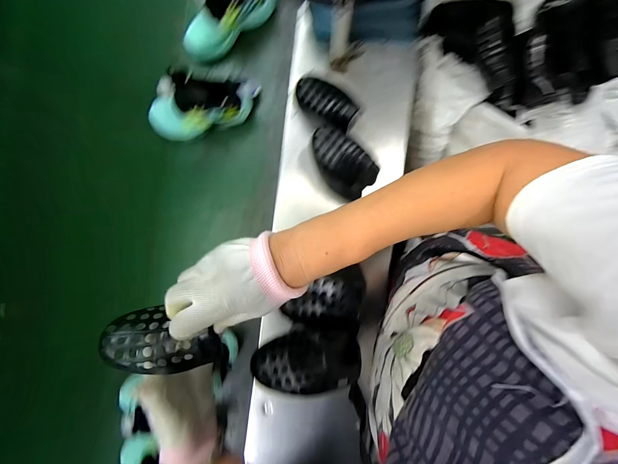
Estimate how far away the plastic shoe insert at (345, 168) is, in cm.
46.0
